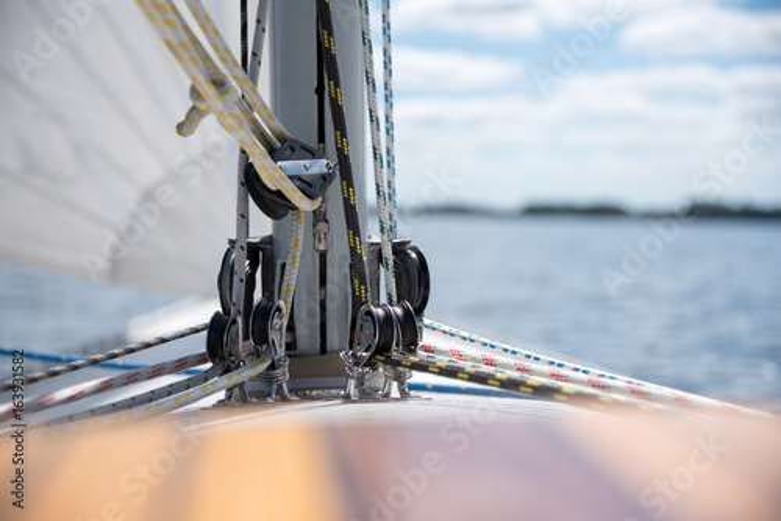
From the camera's viewpoint, is the black pulley wheel at pixel (221, 337) closer in than the point at (166, 17)?
no

From the camera's viewpoint, is the point at (161, 400) closer in than the point at (271, 284)?
yes

Any idea how far the rigging hardware at pixel (378, 342) is from the black pulley wheel at pixel (221, 337) (m)? Leave out the unit.
0.145

